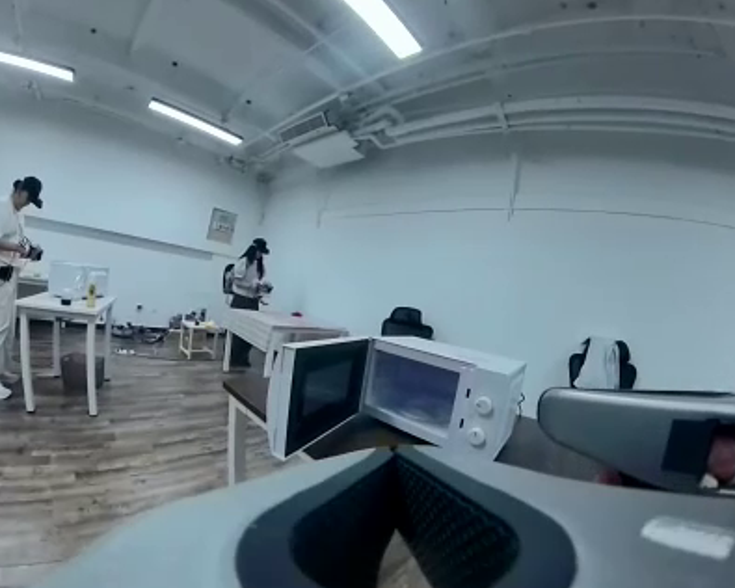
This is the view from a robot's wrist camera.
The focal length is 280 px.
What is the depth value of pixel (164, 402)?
1.96m
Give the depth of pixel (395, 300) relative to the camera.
2.94m
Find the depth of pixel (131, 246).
3.57m
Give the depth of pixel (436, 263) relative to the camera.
2.69m
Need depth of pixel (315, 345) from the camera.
0.58m
